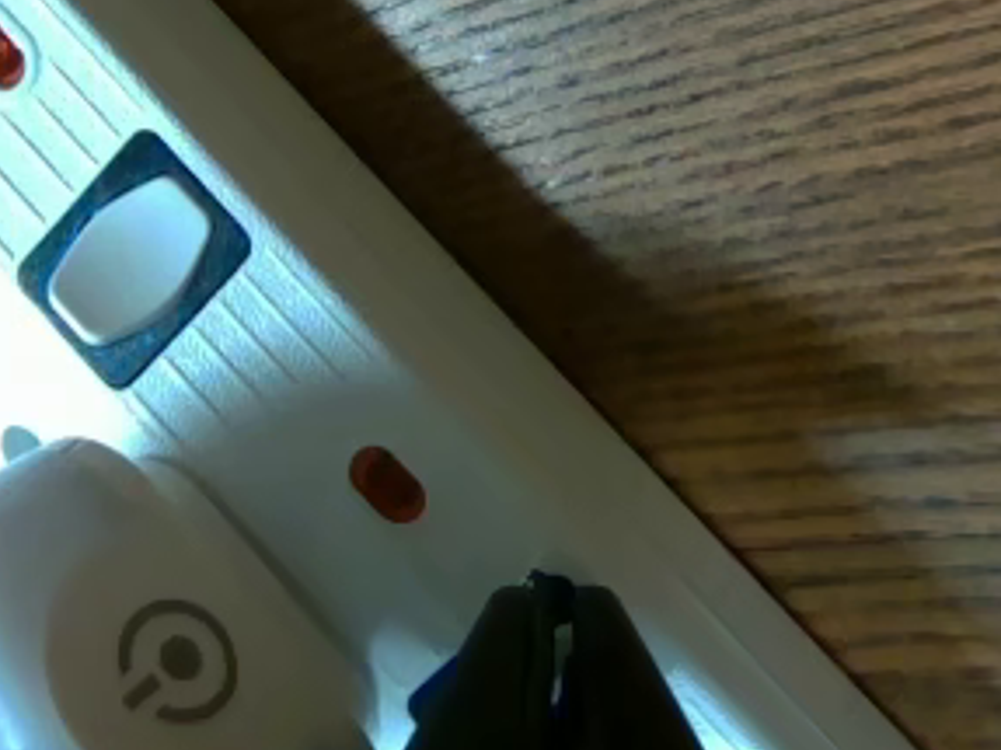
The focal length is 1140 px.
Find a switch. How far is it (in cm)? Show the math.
Pixel: (123, 277)
Edges: (81, 227), (180, 292)
Span in the image = sqrt((180 - 81)**2 + (292 - 227)**2) = 118 px
Actual span ~ 1.1 cm
Distance from the camera = focal length * actual span / span in the image = 1140 * 1.1 / 118 = 10.6 cm
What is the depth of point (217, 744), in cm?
9.6
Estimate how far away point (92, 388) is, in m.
0.111
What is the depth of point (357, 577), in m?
0.107
